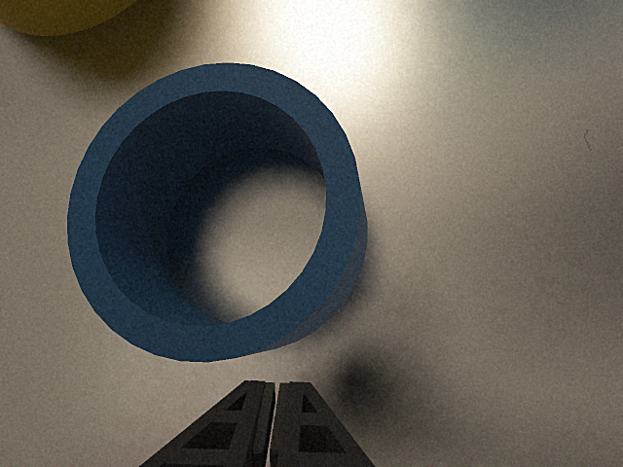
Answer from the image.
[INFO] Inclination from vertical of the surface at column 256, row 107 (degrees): 0 deg
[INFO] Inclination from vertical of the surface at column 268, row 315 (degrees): 90 deg
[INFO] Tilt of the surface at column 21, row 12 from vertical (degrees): 5 deg
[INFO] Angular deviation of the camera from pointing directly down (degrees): 15 deg
